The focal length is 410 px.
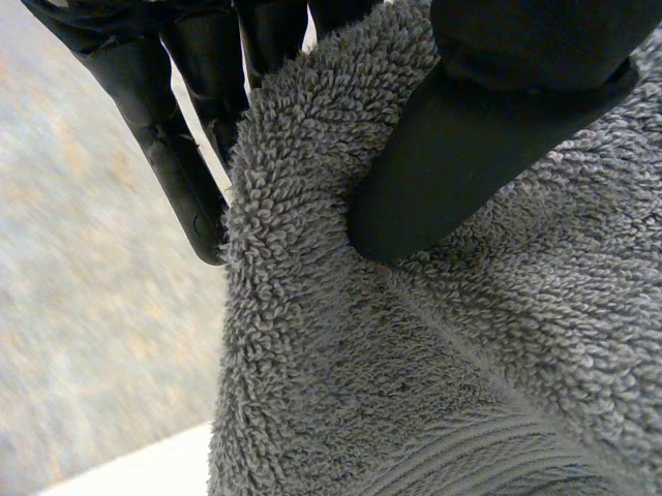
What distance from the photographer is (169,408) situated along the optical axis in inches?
23.88

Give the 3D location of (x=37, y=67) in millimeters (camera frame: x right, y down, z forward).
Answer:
(-406, -254, 555)

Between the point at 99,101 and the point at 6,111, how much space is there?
11.8cm

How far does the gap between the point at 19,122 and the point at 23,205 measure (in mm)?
113

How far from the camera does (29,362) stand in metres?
0.567

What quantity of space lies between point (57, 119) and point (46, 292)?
0.802 feet

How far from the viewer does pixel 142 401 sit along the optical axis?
1.965 ft

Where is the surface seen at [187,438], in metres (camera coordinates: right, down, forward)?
(-0.211, 0.274, 0.589)

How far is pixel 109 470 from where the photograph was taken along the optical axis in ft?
1.880

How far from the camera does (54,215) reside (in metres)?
0.566

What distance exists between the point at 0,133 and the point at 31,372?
334 mm

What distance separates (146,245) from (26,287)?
0.169m

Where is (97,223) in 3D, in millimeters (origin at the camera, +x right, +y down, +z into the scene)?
(-335, -40, 577)

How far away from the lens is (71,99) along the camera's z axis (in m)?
0.565

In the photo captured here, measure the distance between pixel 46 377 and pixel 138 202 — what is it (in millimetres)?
281

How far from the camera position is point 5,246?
0.555 meters

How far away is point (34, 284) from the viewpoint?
56.4cm

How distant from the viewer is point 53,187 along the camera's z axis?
1.850ft
